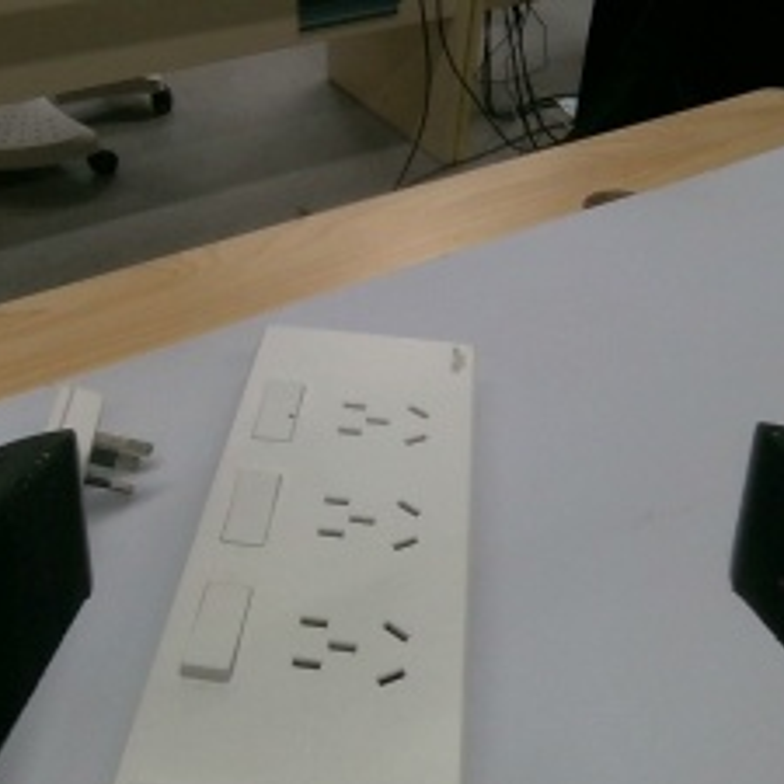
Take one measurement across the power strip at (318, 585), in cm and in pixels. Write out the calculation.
True size ≈ 8.3 cm
Endpoints: (183, 581), (466, 590)
Size in pixels = √((466 - 183)² + (590 - 581)²) = 283 px
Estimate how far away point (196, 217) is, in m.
1.55
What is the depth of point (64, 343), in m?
0.37
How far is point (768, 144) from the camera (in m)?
0.52
